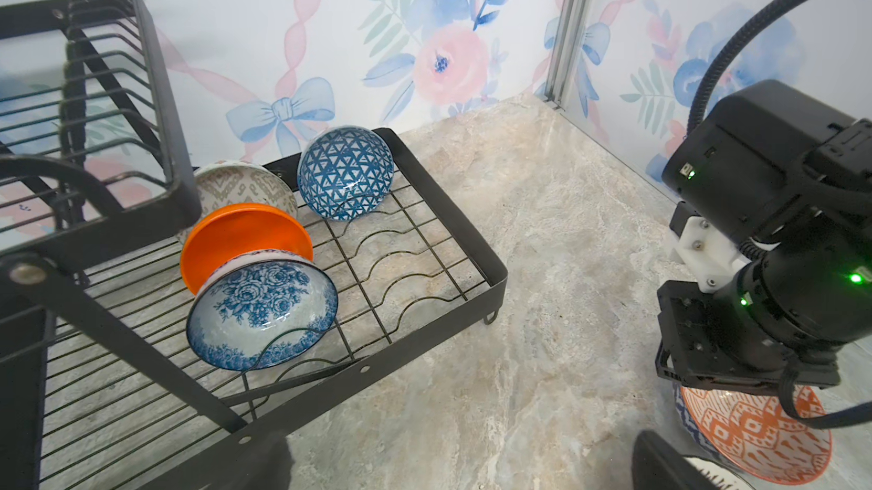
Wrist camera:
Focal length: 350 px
[request] In a per-half count of items, which half's total, left or right, does the blue floral bowl at [263, 311] add to?
[reply] left
[request] In a top-bottom mirrored copy of this photo, which side shows the blue floral bowl at [263, 311], left or right?
[reply] left
[request] If the camera turned toward the plain orange bowl at [237, 231] and badly overshot, from which edge of the view would the plain orange bowl at [237, 231] leave, left or right?
[reply] right
[request] A hand reaching in from which edge of the photo is more likely to knock the plain orange bowl at [237, 231], left or right?
[reply] left
